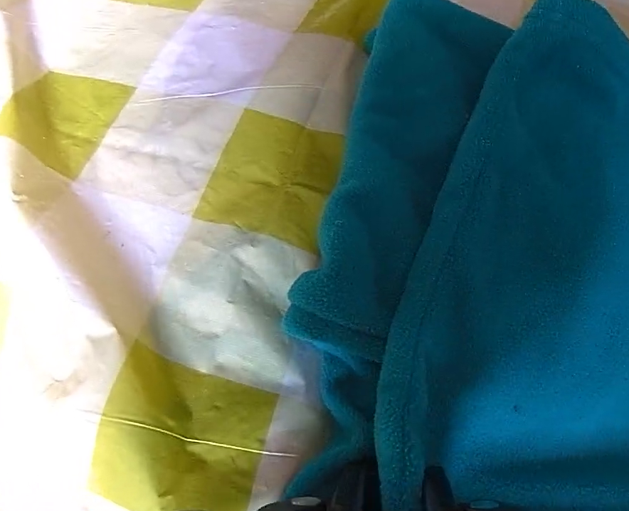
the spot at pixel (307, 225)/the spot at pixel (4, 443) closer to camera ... the spot at pixel (4, 443)
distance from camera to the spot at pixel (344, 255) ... 6.6 inches
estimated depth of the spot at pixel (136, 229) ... 7.8 inches
